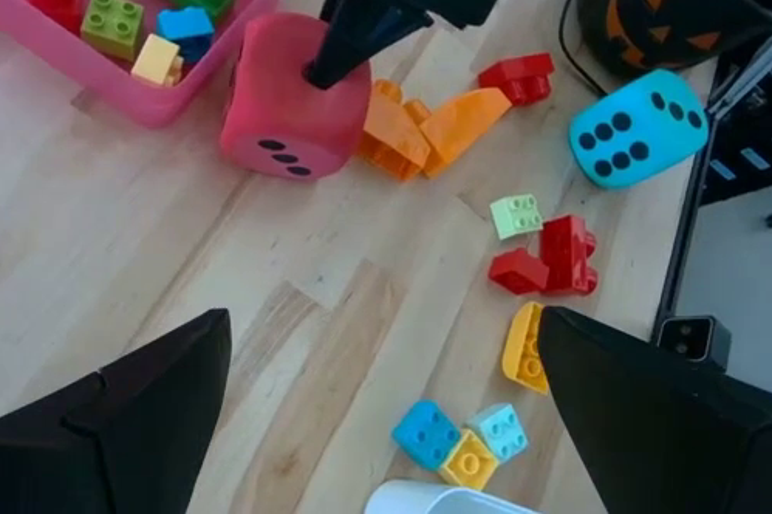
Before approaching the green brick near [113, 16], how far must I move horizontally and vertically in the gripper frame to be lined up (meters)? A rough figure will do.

Left by 0.16 m, up by 0.08 m

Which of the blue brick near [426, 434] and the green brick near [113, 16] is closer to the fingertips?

The blue brick

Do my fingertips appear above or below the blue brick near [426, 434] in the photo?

Above

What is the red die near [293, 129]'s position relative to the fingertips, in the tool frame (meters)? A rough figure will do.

Left by 0.04 m, up by 0.01 m, forward by 0.21 m

